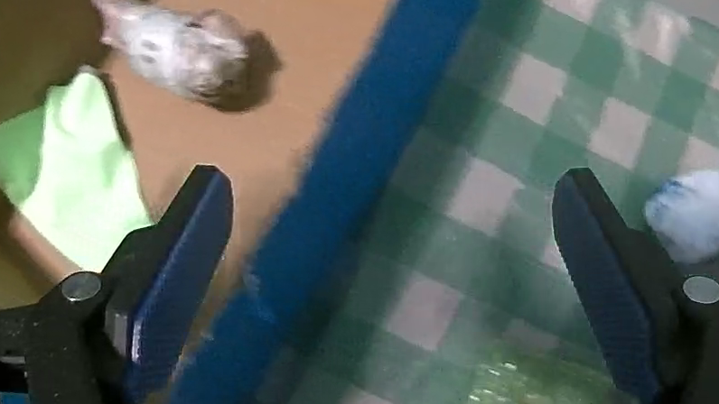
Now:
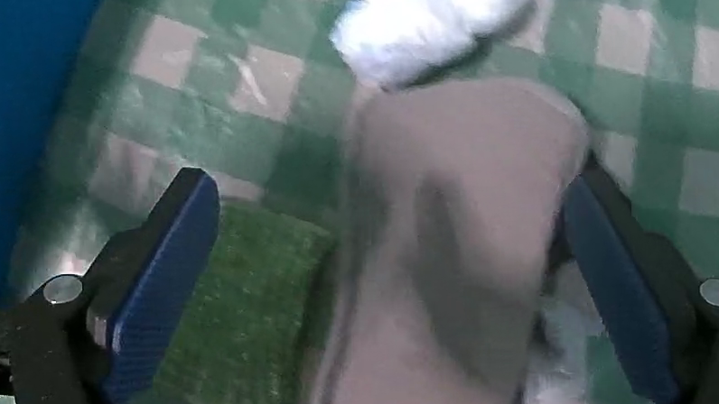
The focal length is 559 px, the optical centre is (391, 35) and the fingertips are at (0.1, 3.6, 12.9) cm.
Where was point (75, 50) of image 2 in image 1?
[385, 179]
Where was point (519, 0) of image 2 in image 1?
out of view
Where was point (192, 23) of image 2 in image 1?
[510, 172]
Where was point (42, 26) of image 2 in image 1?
[377, 164]
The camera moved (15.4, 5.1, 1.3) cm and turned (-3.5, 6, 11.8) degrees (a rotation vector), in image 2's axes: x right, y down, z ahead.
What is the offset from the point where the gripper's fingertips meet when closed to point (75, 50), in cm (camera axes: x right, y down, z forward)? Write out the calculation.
Same point in image 1: (385, 179)
Lens distortion: too large to triangulate
Estimated depth ~ 27.3 cm
Right of the camera ~ -17.4 cm
Down from the camera ~ 0.8 cm
Offset = (right, down, depth) - fingertips = (-17.4, 0.8, 27.3) - (0.1, 3.6, 12.9) = (-17.5, -2.8, 14.4) cm
Between the fingers? no
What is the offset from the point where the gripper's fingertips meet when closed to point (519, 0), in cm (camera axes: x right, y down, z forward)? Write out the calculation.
Same point in image 1: out of view, so can't triangulate
Estimated depth ~ 26.8 cm
Right of the camera ~ 6.3 cm
Down from the camera ~ -1.7 cm
Offset = (right, down, depth) - fingertips = (6.3, -1.7, 26.8) - (0.1, 3.6, 12.9) = (6.2, -5.3, 13.9) cm
Between the fingers? no
